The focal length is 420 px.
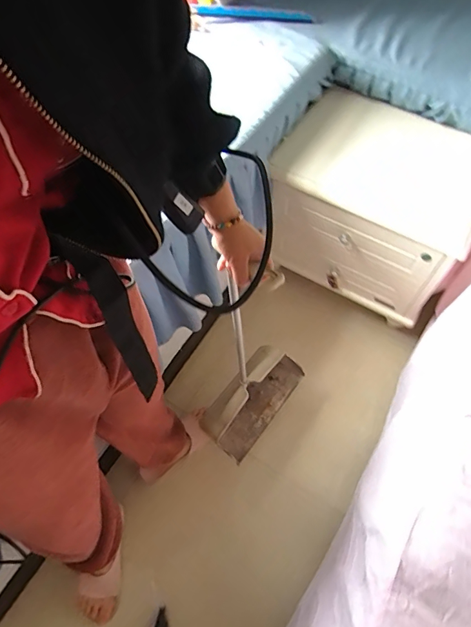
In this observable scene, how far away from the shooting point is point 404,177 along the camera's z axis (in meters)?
1.128

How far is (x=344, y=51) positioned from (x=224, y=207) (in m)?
0.831

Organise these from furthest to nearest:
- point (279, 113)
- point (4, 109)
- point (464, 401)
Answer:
point (279, 113), point (464, 401), point (4, 109)

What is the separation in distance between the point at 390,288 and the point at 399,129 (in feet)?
1.420

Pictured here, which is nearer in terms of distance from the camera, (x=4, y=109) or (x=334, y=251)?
(x=4, y=109)

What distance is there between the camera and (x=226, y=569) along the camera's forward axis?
1.124 m

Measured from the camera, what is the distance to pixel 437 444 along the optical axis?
0.738 m

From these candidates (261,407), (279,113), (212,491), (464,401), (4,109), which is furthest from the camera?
(212,491)

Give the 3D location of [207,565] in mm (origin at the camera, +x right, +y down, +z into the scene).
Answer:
(-71, 676, 1134)

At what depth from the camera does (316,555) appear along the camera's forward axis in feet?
3.512

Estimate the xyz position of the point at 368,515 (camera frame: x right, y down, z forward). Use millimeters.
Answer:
(264, 397, 810)

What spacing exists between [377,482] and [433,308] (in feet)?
1.782

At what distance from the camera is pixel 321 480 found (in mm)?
1139

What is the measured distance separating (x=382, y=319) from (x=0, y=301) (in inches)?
47.37

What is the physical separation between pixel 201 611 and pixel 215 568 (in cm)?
9.7

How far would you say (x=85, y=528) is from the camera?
706 mm

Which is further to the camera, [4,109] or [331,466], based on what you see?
[331,466]

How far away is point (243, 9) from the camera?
1099mm

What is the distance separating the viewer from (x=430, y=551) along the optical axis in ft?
2.009

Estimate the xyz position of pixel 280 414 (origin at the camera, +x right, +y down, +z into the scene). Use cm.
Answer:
(14.0, 30.2, 124.3)

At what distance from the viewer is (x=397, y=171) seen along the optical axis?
3.707 feet

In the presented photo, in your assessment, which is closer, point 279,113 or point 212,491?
point 279,113

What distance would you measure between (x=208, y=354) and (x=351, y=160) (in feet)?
2.288
